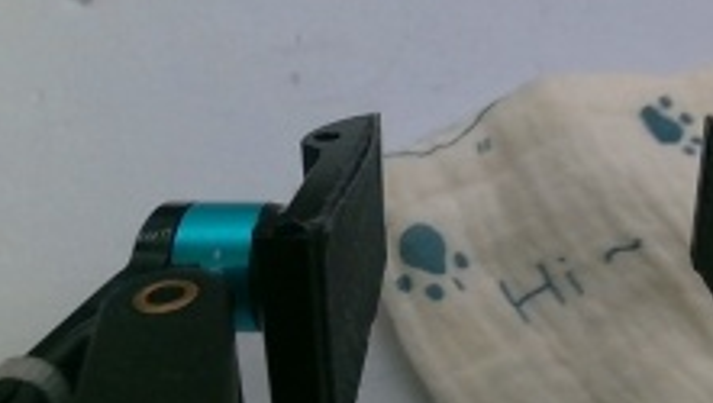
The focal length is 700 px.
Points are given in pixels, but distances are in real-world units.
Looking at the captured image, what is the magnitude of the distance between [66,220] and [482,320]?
85 mm

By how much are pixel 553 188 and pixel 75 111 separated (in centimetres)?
10.6

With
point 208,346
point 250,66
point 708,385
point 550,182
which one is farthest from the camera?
point 250,66

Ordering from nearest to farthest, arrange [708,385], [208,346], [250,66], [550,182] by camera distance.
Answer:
[208,346], [708,385], [550,182], [250,66]

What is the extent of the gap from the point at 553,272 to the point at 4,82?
0.13 metres

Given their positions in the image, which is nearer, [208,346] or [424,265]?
[208,346]

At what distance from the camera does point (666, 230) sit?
13.9 centimetres

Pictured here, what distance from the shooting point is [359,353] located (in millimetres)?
85

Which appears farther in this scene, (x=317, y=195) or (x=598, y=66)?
(x=598, y=66)

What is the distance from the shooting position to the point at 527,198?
14.6 centimetres

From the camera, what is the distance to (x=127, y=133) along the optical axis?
0.527 ft

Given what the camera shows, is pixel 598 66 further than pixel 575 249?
Yes

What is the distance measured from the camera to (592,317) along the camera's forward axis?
5.24 inches

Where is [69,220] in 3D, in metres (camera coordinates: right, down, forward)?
(-0.056, 0.003, 0.151)

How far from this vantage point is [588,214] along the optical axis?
14.2cm

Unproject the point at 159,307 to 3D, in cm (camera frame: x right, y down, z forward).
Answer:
(-1.8, 1.0, 7.0)

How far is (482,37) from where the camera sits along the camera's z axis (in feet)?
0.56

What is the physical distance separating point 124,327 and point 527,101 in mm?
114

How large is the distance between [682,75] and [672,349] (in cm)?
7.0

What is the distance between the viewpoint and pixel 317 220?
75 millimetres

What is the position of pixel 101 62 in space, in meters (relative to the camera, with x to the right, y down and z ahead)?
(-0.058, -0.033, 0.171)

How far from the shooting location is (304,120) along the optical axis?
6.29 inches
